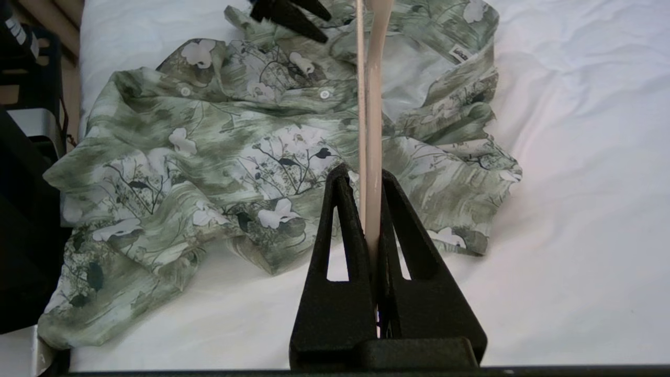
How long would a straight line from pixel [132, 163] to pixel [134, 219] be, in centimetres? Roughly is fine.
Close to 7 cm.

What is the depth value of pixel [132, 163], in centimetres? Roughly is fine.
Somewhere near 39 cm.

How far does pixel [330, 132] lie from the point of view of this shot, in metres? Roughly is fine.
It's about 0.42 m away.

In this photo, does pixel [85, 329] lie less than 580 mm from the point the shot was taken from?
yes

